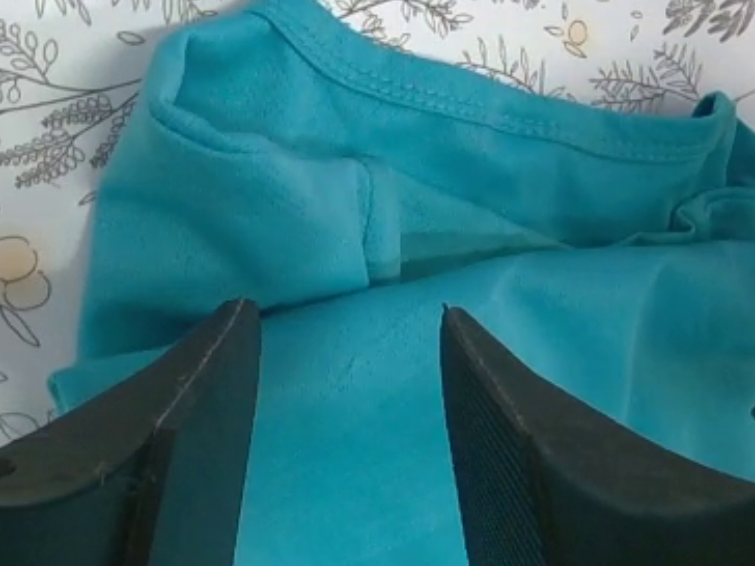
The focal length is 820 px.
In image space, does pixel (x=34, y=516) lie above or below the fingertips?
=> below
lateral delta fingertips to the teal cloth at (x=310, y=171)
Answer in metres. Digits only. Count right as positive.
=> -0.008
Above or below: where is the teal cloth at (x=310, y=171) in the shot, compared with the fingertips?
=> above
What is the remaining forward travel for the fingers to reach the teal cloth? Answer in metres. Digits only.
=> 0.043
